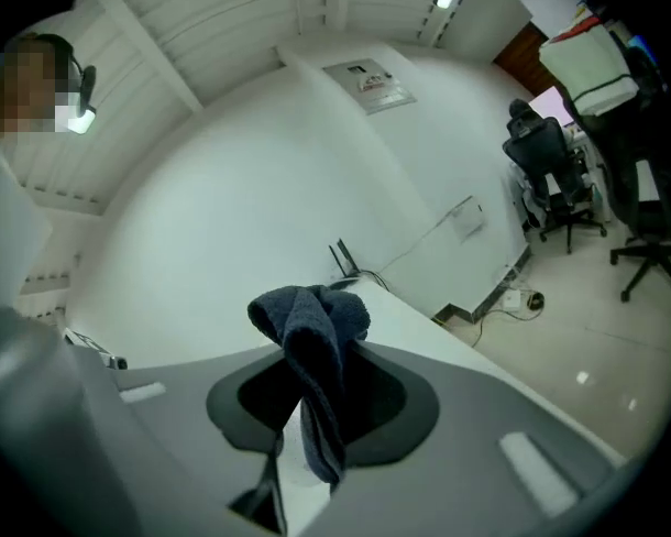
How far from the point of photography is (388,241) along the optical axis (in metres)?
1.067

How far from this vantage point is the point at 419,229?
3.274 ft

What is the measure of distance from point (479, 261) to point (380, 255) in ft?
2.292

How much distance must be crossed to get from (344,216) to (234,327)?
1099 millimetres

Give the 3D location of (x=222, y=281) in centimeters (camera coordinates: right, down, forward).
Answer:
(-78.3, 9.6, 102.0)

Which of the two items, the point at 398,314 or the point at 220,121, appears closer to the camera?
the point at 398,314

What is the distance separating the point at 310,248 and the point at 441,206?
860mm

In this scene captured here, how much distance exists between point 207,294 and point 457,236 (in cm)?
172.8

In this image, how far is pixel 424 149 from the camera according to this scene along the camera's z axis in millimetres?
841

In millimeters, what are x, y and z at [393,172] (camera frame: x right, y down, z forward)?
(359, -583, 900)

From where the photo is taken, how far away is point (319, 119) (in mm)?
959

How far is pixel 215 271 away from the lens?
1.007 meters

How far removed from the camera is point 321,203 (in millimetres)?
1034

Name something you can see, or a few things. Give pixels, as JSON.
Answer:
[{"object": "cloth", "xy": [311, 326]}]

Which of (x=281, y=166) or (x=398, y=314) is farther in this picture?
(x=281, y=166)

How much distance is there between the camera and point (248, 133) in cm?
93.7

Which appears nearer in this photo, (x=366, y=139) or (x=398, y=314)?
(x=398, y=314)

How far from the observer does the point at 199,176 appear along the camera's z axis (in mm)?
932
